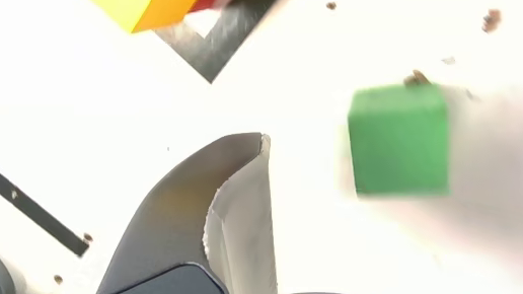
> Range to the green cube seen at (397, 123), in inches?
6.4 in
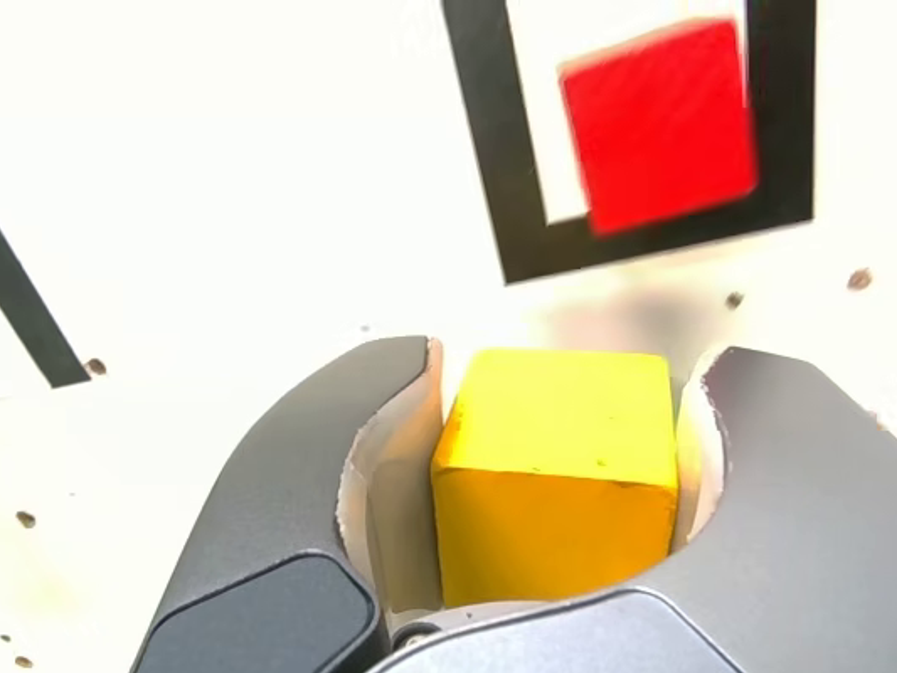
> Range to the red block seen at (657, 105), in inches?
6.1 in
